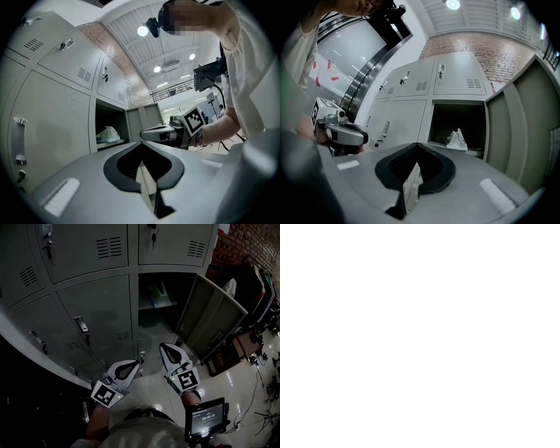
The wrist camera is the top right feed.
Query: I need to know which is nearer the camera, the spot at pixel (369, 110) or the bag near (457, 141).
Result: the bag near (457, 141)
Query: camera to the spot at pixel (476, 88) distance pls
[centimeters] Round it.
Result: roughly 25 cm
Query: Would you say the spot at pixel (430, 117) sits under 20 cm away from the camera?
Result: no
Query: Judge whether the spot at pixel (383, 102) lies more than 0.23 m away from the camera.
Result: yes
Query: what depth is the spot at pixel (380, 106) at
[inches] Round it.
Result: roughly 20 in
